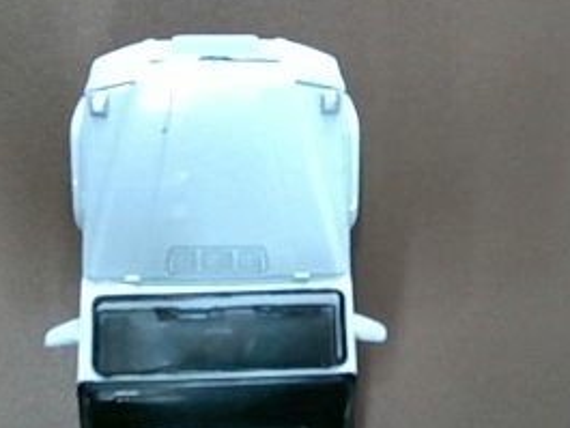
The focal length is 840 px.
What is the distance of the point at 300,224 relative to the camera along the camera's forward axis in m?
0.133

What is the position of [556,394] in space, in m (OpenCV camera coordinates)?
(0.061, 0.040, 0.190)

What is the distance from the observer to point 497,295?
183mm

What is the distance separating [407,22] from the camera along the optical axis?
167 millimetres

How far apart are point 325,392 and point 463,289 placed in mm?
64

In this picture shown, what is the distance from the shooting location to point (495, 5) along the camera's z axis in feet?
0.550

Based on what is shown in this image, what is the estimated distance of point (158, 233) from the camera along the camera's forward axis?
13.2cm

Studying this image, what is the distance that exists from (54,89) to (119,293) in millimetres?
56

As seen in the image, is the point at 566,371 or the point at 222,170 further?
the point at 566,371

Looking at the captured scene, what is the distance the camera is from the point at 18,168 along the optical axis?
16.9cm

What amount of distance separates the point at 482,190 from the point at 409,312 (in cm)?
3.1

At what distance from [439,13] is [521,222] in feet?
0.157

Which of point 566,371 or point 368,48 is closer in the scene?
point 368,48

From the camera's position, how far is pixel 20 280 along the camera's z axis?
0.572ft

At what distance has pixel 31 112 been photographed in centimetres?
16.6

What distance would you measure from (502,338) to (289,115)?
83 millimetres

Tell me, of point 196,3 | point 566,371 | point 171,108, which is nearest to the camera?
point 171,108

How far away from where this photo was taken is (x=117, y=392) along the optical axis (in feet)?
0.407

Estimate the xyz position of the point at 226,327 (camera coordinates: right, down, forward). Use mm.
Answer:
(-9, 17, 129)

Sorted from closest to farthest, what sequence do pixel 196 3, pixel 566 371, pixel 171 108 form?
pixel 171 108 → pixel 196 3 → pixel 566 371

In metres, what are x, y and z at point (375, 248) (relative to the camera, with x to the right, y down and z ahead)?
(0.019, 0.007, 0.178)

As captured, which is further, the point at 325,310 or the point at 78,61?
the point at 78,61

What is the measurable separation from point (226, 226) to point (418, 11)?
6.6cm
